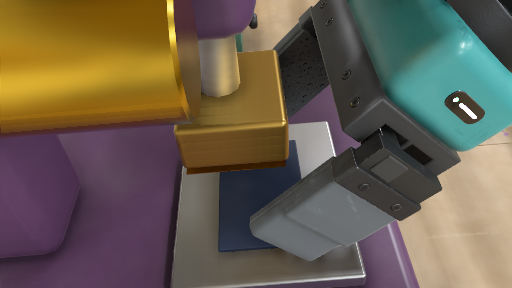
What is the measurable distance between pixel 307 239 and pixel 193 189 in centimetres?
9.7

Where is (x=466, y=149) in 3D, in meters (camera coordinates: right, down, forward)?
(0.084, 0.002, 0.175)

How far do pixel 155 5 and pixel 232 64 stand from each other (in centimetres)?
9.4

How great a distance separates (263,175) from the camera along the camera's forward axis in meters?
0.269

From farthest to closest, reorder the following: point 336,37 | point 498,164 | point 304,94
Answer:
point 498,164 > point 304,94 > point 336,37

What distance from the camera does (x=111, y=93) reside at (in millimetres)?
106

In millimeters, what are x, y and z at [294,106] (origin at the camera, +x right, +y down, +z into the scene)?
(24, -24, 278)

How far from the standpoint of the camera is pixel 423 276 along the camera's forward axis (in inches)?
11.93

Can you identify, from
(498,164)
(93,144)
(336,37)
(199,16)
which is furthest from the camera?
(498,164)

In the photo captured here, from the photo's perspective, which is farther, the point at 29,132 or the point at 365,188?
the point at 365,188

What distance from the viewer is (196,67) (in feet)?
0.437

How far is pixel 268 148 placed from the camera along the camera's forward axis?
0.645 feet

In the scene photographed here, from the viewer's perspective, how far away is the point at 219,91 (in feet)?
0.652

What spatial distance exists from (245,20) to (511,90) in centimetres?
9.8

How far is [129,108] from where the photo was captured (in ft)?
0.359

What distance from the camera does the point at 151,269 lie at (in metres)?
0.242

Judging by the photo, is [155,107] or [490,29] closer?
[155,107]

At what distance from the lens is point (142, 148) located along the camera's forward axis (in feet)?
1.027

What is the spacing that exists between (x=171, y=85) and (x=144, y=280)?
164mm

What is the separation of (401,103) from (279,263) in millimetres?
111

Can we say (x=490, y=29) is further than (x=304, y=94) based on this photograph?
No

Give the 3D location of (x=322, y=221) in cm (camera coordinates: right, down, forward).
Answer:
(2.8, 3.2, 18.2)

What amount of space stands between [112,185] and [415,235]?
0.722ft
